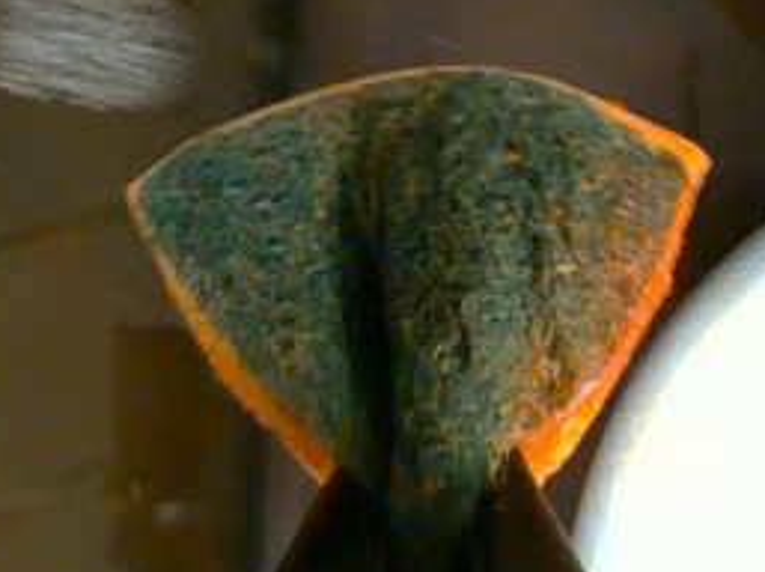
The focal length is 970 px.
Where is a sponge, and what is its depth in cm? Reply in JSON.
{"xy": [415, 230], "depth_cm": 8.9}
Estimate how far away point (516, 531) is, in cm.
7.1
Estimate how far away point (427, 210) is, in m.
0.090
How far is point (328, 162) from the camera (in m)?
0.097
